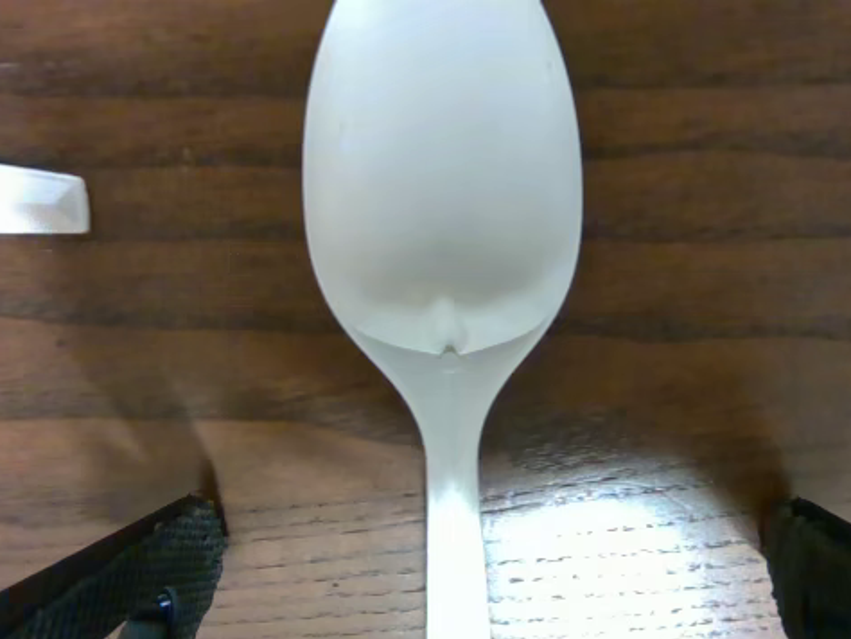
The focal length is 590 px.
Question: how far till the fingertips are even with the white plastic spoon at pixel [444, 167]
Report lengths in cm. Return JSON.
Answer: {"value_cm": 0.6}

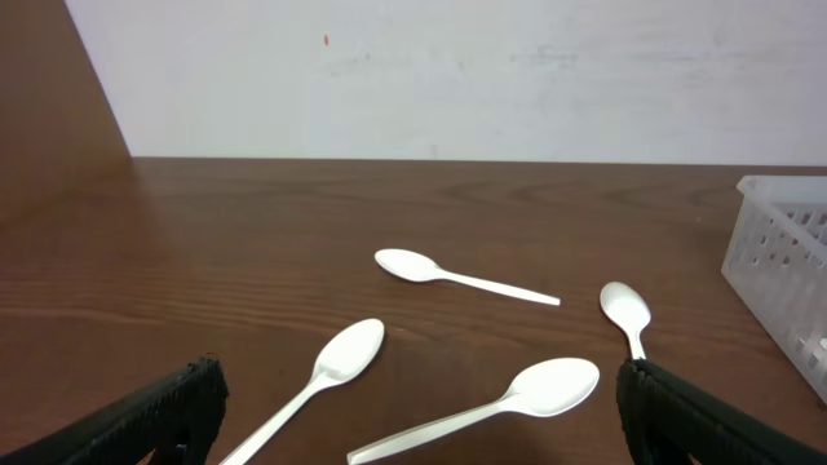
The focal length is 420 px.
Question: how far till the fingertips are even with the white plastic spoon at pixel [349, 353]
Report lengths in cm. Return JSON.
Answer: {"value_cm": 16.4}

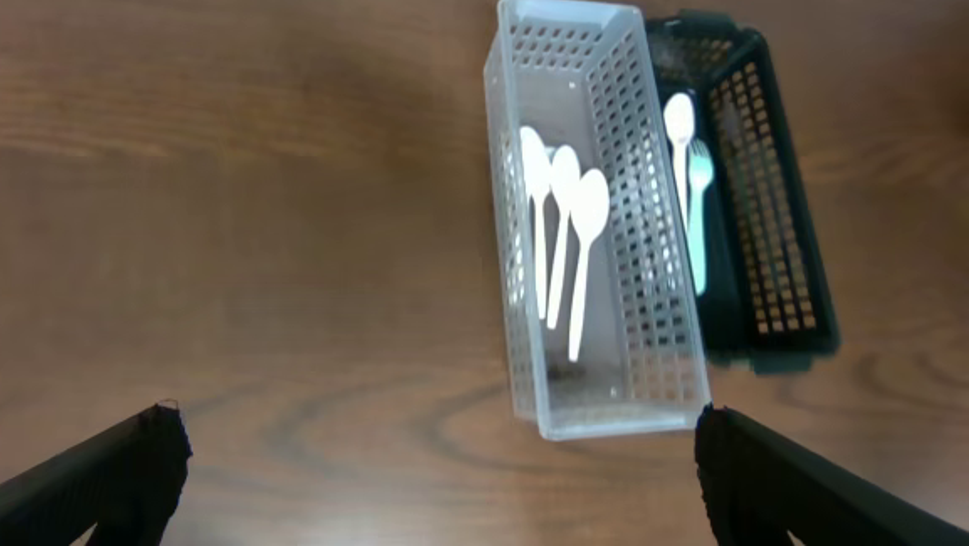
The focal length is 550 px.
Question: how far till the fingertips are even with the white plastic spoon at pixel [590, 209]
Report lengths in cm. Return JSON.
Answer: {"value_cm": 37.8}

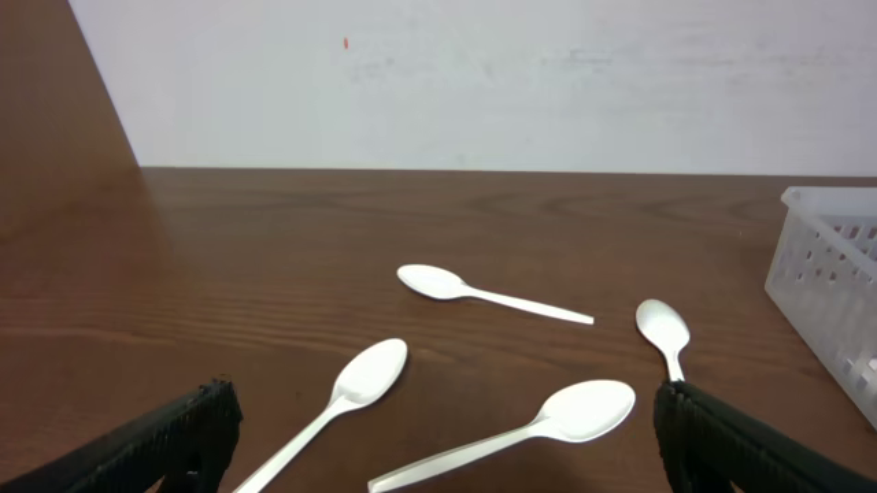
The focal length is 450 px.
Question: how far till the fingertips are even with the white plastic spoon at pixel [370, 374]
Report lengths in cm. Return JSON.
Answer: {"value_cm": 16.4}

